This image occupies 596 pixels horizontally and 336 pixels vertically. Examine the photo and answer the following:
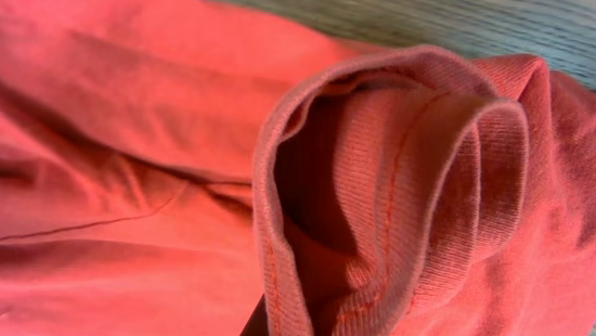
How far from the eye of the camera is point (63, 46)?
0.441ft

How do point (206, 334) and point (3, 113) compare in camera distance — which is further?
point (206, 334)

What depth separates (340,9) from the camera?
134mm

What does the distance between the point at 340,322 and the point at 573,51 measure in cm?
15.1

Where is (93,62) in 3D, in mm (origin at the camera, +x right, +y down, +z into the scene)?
(-78, -41, 137)

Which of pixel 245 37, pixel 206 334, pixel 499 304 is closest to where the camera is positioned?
pixel 245 37

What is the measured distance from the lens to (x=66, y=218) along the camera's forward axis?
0.489 feet

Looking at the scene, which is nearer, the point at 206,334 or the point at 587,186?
the point at 587,186

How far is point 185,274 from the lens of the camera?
17.0 centimetres

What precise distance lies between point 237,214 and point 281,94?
0.178ft

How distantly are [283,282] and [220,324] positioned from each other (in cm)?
13.0

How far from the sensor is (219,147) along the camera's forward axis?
147mm

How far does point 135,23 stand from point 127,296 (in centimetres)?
12.8

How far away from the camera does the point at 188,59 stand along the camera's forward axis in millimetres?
138

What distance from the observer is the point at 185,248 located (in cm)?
16.3

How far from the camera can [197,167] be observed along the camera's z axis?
0.149 m

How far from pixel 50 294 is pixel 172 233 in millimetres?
79

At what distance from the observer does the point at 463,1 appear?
13.3cm

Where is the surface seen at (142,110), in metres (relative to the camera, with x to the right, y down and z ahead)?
(-0.062, -0.023, 0.143)

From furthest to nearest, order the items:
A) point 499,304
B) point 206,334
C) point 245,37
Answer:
point 206,334 → point 499,304 → point 245,37

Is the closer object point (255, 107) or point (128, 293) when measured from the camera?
point (255, 107)

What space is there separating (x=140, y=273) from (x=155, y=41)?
104 mm

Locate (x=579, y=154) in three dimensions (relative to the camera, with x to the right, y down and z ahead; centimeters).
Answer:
(11.7, -0.6, 14.0)
